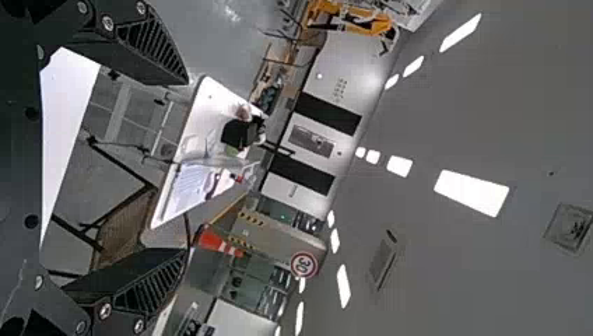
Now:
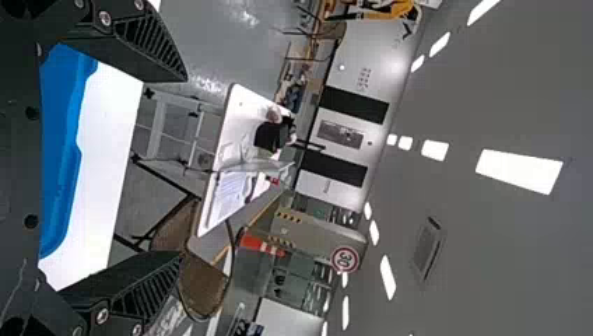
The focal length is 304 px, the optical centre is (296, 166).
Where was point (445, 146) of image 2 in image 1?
[409, 163]
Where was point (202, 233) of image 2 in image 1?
[155, 225]
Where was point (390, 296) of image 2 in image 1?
[344, 304]
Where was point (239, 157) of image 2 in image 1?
[204, 151]
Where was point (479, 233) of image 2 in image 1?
[431, 248]
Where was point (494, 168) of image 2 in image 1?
[450, 188]
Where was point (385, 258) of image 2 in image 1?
[343, 266]
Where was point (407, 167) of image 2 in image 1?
[373, 180]
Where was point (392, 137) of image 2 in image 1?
[361, 150]
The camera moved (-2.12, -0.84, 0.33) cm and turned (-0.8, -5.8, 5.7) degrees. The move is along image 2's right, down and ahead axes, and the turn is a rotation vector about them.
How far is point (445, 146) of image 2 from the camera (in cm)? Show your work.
In image 1: (409, 163)
Lens distortion: small
Without the rotation = (409, 163) rotated by (0.8, 5.8, -5.7) degrees = (444, 145)
Disparity in x = 444 - 445 = -1 px, too small to triangulate
Depth by eye ≈ 467.3 cm
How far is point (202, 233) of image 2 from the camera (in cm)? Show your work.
In image 1: (155, 225)
Lens distortion: small
Without the rotation = (155, 225) rotated by (0.8, 5.8, -5.7) degrees = (197, 230)
Disparity in x = 197 - 202 = -5 px, too small to triangulate
Depth by eye ≈ 117.0 cm
